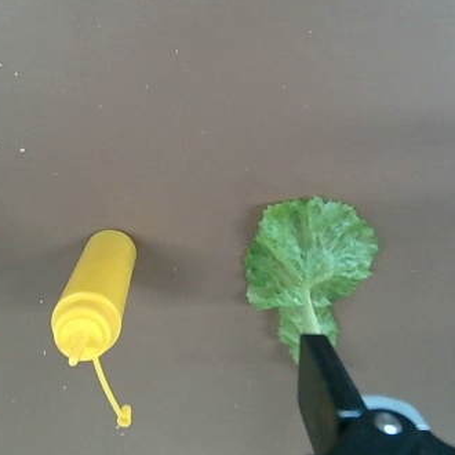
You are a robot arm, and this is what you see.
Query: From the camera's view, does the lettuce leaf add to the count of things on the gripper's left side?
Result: No.
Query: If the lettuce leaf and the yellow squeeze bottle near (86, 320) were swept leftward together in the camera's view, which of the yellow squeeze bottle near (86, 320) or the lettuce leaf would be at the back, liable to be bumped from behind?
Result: The lettuce leaf.
